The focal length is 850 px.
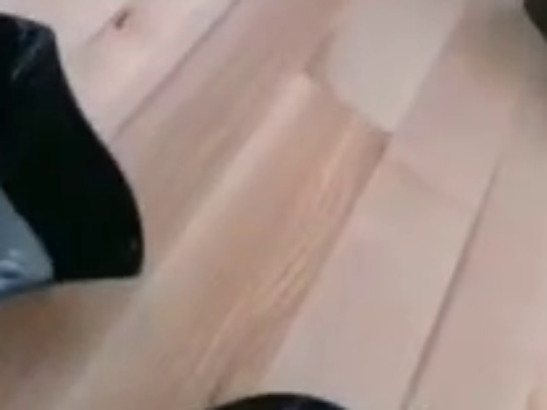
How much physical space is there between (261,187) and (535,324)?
0.11 metres

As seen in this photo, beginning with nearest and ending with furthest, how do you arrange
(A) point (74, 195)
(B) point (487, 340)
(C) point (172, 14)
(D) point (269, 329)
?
1. (A) point (74, 195)
2. (D) point (269, 329)
3. (B) point (487, 340)
4. (C) point (172, 14)

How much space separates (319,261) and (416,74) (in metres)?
0.12

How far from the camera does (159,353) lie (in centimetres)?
25.9

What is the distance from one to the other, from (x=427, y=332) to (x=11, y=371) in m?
0.13

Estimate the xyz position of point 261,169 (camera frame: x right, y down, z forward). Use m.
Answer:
(-0.003, -0.012, 0.313)

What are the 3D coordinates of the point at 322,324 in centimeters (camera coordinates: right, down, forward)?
(1.6, 3.9, 28.3)

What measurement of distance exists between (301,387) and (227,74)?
125 millimetres

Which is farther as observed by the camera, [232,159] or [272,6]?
[272,6]

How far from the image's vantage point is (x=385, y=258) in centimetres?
30.8

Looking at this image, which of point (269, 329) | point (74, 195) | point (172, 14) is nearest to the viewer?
point (74, 195)

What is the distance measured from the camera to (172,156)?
303mm

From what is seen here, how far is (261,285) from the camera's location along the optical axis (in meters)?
0.28

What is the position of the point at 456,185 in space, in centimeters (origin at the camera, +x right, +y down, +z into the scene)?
(7.4, -0.9, 34.3)

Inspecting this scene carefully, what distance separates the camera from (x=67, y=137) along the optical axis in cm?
25.7

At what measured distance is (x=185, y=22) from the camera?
0.34 meters

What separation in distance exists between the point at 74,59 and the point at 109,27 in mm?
21

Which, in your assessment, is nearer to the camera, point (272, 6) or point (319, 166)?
point (319, 166)

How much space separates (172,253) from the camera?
280 mm

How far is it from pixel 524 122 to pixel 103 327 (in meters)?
0.22

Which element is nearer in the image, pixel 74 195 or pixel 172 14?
pixel 74 195

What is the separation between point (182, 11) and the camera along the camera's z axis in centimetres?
34.4

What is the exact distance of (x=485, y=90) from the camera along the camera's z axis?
384 mm
